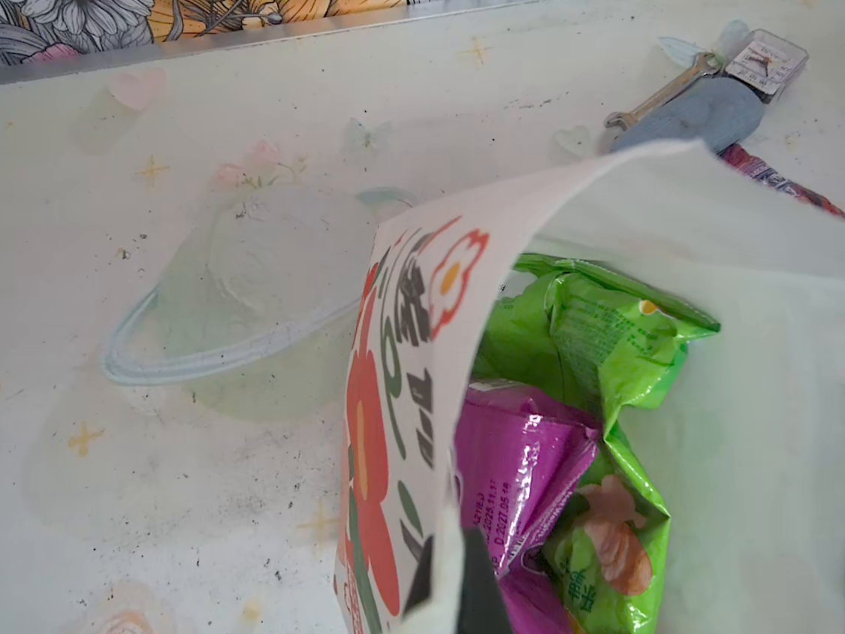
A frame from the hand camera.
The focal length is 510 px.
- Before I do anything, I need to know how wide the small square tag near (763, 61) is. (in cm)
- approximately 5.5 cm
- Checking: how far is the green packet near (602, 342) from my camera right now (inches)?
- approximately 7.6 in
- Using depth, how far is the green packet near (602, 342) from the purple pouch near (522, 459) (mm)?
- approximately 51 mm
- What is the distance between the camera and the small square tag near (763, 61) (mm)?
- approximately 494 mm
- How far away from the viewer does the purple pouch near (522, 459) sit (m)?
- approximately 0.183 m
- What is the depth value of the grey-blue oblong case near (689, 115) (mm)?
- approximately 453 mm
